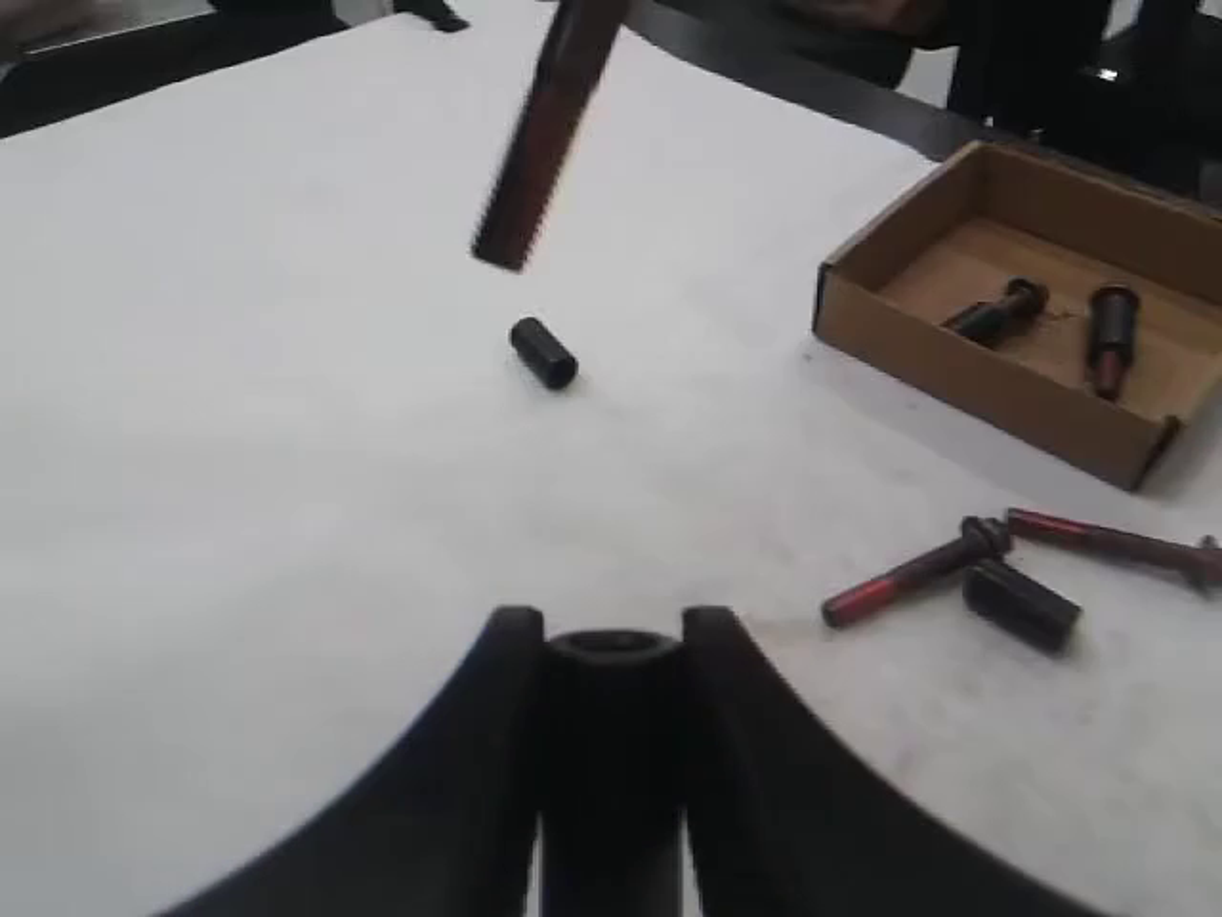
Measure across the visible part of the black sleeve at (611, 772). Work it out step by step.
Physical size ≈ 1.6 cm
Opposite edges: (543, 772), (682, 772)
Apparent size = 682 - 543 = 139 px
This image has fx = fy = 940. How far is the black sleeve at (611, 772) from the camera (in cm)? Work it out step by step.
Distance from the camera = focal length * physical size / apparent size = 940 * 1.6 / 139 = 10.8 cm
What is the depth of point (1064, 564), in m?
0.348
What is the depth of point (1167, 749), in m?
0.296
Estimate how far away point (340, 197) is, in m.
0.536
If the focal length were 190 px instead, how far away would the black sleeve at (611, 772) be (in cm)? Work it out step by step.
Distance from the camera = focal length * physical size / apparent size = 190 * 1.6 / 139 = 2.2 cm
